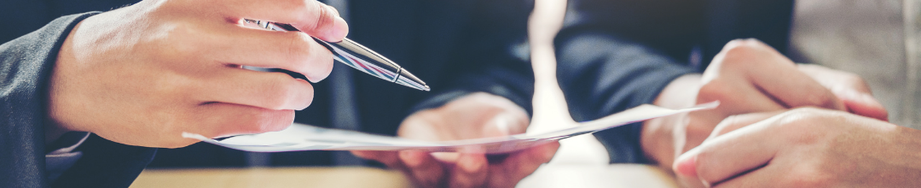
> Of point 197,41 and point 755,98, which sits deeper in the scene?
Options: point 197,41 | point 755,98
point 755,98
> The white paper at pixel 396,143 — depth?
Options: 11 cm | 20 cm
20 cm
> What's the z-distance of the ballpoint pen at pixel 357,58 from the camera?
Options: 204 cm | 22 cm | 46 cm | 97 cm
22 cm
